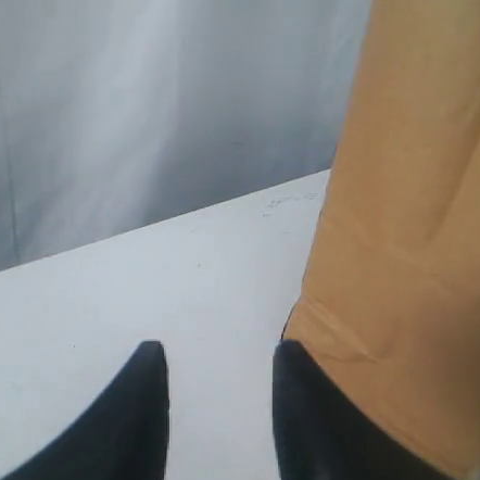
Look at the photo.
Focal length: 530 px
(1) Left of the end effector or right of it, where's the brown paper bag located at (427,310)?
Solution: Right, as far as I can tell.
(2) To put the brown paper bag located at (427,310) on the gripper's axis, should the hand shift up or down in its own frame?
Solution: You'd move down.
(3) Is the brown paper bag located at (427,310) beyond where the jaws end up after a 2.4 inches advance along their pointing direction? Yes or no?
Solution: yes
